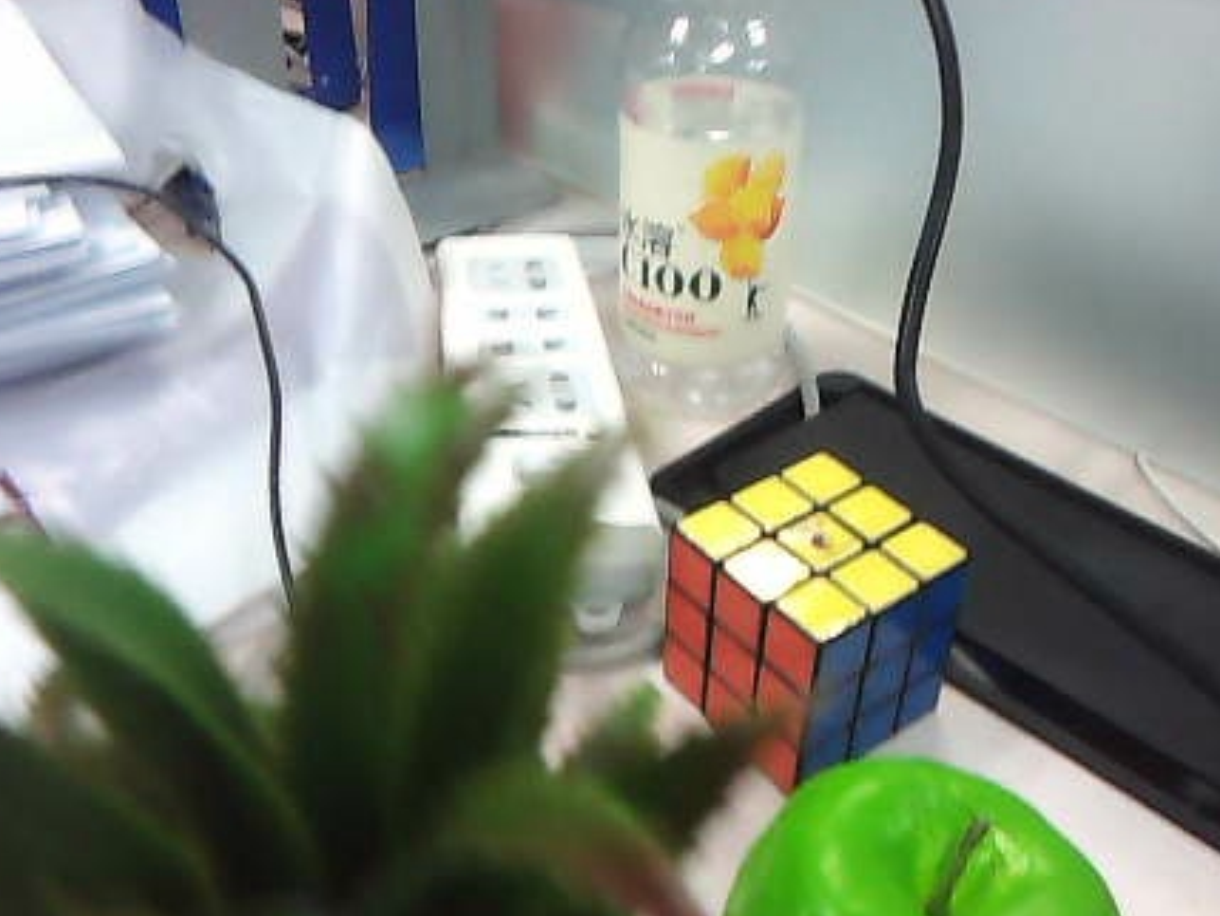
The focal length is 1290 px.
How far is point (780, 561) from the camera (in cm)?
33.1
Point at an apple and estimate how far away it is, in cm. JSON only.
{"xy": [905, 886], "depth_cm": 24.5}
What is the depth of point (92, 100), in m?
0.48
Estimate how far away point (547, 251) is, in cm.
50.4
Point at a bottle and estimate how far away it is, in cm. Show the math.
Position in the image: (712, 112)
Opposite edges: (621, 100), (797, 100)
Size in pixels = 797 - 621 = 176 px
True size ≈ 5.9 cm
Distance = focal length · true size / size in pixels = 1290 · 5.9 / 176 = 43.2 cm
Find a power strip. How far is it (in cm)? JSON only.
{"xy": [521, 322], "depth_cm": 45.3}
